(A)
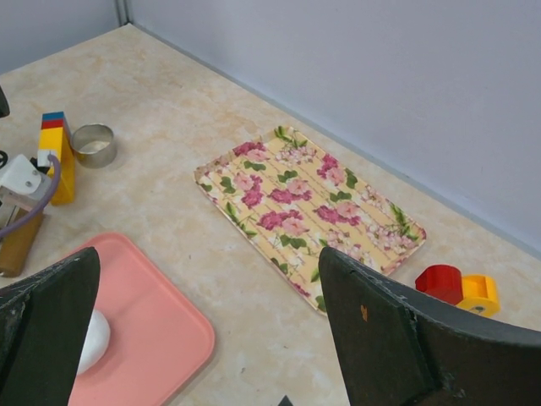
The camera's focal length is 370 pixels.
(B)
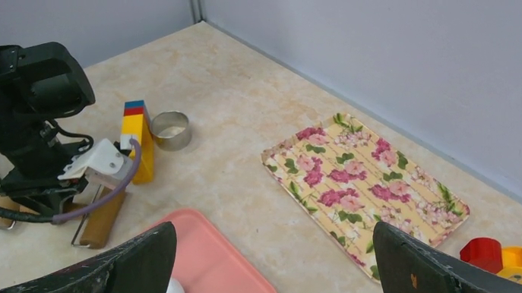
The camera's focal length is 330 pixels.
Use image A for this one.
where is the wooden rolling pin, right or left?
Left.
